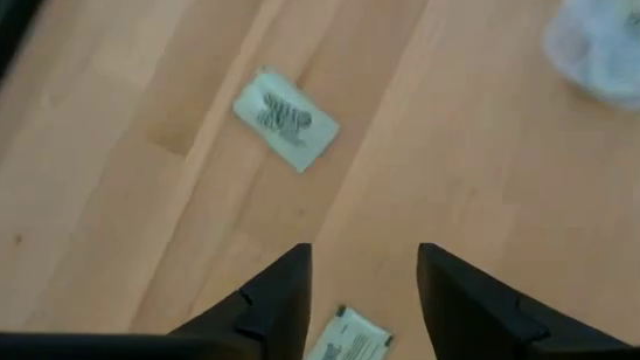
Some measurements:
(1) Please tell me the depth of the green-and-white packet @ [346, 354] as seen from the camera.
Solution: 0.197m
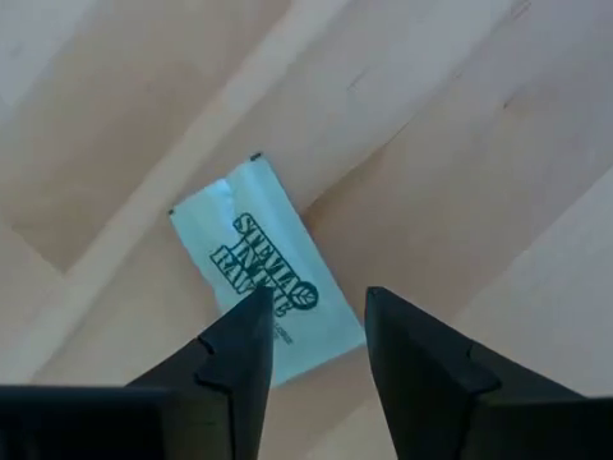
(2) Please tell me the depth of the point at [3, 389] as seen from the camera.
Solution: 0.034m
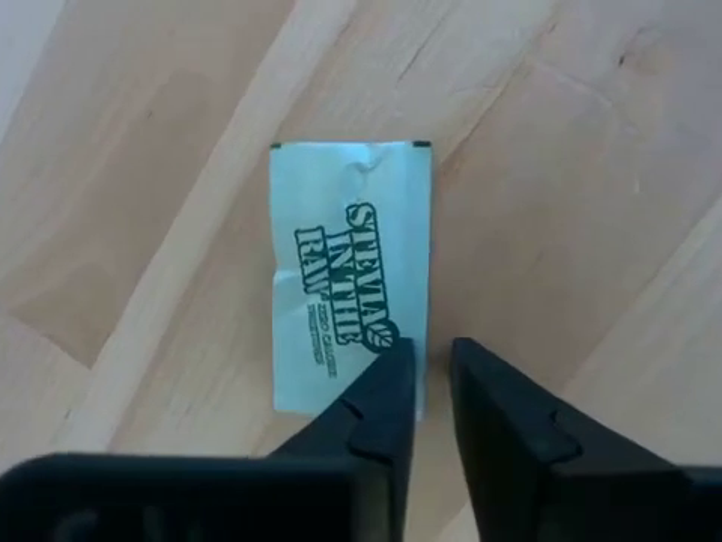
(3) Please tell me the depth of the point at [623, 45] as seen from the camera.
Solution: 0.095m
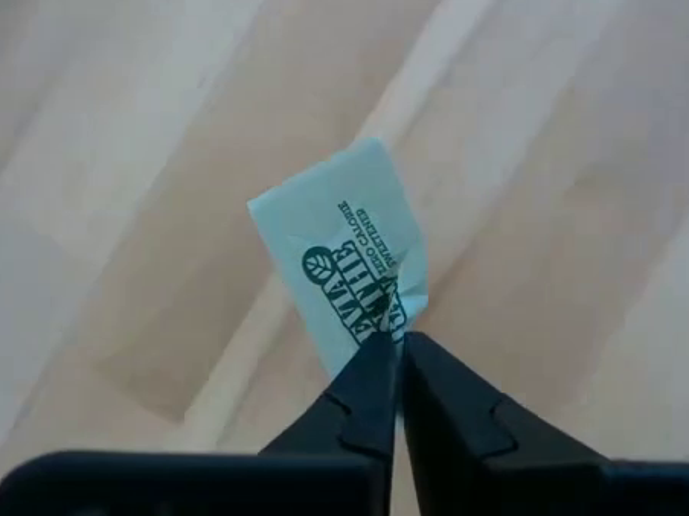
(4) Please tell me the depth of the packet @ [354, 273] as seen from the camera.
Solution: 0.117m
